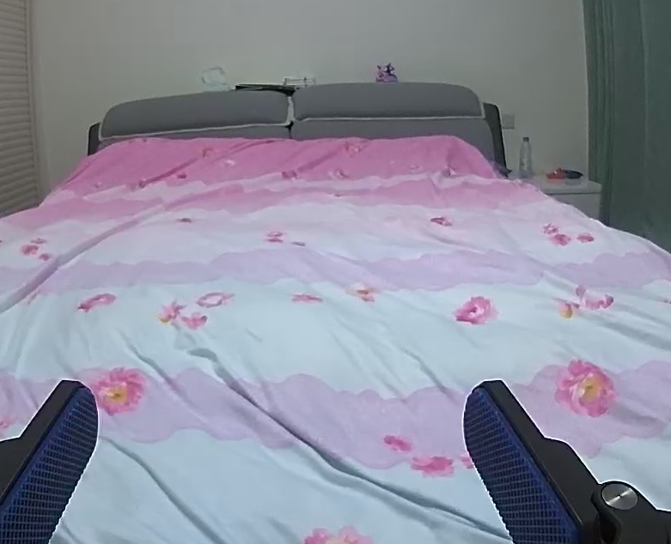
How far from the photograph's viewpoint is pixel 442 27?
2425mm

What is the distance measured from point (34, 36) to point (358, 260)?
246.2 centimetres

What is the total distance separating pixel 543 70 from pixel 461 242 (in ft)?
6.476

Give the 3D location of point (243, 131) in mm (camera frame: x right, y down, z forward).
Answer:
(-396, -614, 2229)

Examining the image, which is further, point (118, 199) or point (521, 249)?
point (118, 199)

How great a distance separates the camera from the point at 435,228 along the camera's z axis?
1101mm

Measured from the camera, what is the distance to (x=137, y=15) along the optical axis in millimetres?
2325

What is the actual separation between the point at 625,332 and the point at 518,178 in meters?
2.150

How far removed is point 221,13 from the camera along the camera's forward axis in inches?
92.89

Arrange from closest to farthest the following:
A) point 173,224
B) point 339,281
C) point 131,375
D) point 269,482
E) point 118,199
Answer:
point 269,482 < point 131,375 < point 339,281 < point 173,224 < point 118,199

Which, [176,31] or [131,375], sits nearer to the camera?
[131,375]

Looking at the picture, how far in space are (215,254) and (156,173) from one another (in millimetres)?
929

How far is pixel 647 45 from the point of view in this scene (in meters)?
1.846

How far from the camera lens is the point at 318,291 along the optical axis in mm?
807

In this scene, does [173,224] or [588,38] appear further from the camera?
[588,38]

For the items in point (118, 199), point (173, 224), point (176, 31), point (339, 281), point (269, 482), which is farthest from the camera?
point (176, 31)

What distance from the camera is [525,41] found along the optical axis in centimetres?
244.4

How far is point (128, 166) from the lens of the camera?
5.811 ft

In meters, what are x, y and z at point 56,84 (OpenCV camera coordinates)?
(-1.455, -0.984, 2.372)

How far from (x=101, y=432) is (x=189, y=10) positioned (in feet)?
7.886

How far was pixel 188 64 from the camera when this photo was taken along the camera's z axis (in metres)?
2.412

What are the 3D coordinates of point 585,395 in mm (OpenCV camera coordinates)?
(283, 141, 538)

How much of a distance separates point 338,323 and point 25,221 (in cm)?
104.8
